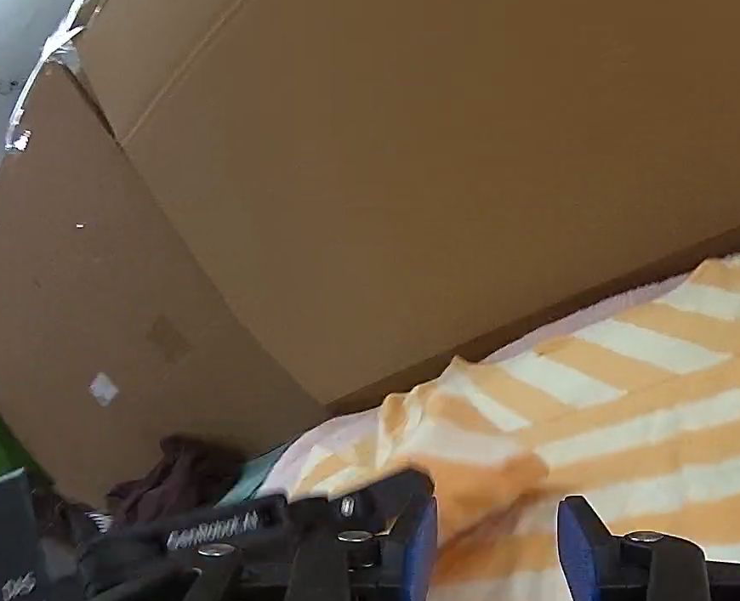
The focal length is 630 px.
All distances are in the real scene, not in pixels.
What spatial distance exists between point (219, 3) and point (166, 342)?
467 millimetres

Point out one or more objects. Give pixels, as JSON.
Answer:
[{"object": "cardboard boxes", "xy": [535, 99]}]

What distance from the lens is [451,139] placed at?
41.9cm

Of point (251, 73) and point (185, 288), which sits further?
point (185, 288)

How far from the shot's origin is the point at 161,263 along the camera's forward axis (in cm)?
72.2

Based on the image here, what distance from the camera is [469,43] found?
1.216 ft

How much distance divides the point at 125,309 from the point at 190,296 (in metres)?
0.143

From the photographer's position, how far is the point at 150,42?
0.506m

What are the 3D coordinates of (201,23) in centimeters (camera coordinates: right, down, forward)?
(-14.4, -22.1, 46.5)

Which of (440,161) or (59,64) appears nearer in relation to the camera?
(440,161)

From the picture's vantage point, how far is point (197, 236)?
620mm

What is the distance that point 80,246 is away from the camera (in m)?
0.783

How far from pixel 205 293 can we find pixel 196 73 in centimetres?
27.9

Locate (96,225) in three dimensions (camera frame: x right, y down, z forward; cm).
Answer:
(-34.7, -9.9, 74.4)

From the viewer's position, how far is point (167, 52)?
1.644ft

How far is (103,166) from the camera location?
2.234 feet

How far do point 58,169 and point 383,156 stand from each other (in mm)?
494

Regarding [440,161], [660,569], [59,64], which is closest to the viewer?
[660,569]
